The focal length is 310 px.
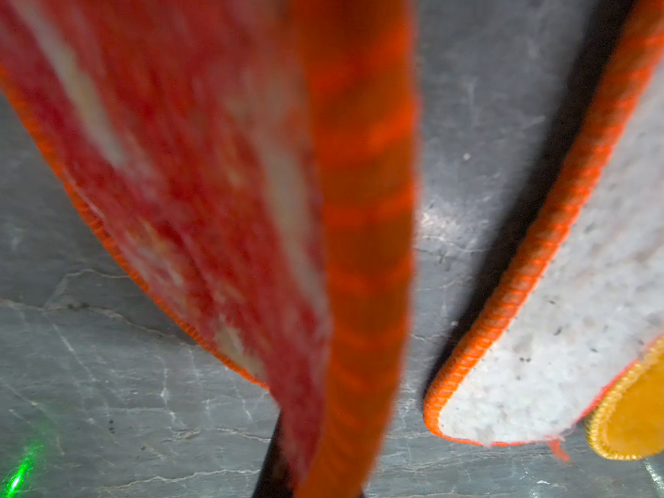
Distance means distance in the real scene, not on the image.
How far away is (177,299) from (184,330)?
0.014 metres

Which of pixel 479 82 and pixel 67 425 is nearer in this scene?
pixel 479 82

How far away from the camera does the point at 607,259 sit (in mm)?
77

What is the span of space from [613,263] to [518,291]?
0.021m

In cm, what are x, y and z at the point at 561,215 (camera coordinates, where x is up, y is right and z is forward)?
(0.7, 4.7, 6.8)

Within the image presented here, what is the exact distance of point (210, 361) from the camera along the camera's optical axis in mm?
92

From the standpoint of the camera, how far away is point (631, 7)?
5.3 cm

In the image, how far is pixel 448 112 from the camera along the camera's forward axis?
0.061m

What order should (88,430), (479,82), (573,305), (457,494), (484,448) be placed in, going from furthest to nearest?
(457,494), (484,448), (88,430), (573,305), (479,82)

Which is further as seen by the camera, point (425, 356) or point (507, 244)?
point (425, 356)

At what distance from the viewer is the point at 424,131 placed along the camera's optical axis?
0.061 meters

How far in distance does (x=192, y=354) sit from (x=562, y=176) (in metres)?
0.099

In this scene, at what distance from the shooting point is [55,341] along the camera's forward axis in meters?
0.082

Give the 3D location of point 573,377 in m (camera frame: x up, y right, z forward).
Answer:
(-0.037, 0.074, 0.104)

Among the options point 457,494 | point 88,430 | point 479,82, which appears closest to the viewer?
point 479,82

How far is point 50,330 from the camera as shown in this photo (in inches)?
3.15

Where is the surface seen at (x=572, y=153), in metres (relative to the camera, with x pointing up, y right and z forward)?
(0.017, 0.046, 0.064)

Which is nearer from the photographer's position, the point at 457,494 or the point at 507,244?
the point at 507,244

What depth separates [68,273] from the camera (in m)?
0.072

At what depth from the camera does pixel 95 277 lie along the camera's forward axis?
73mm

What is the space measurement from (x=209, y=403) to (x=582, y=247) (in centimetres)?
11.2

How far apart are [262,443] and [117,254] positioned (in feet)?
0.290

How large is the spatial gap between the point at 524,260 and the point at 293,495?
6.9 centimetres
